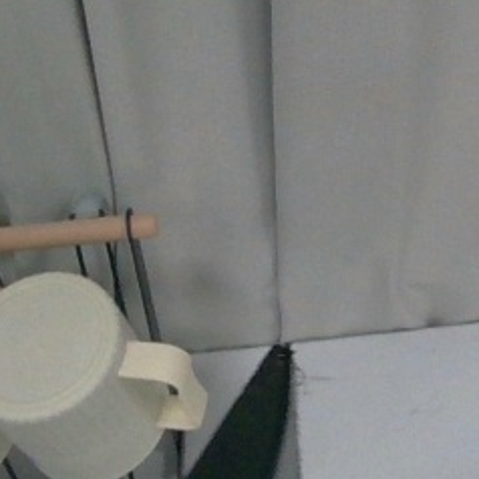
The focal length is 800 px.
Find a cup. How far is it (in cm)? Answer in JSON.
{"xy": [55, 367], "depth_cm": 35.7}
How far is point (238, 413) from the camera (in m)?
0.084
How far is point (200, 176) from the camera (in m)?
0.471
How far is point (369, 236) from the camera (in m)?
0.513
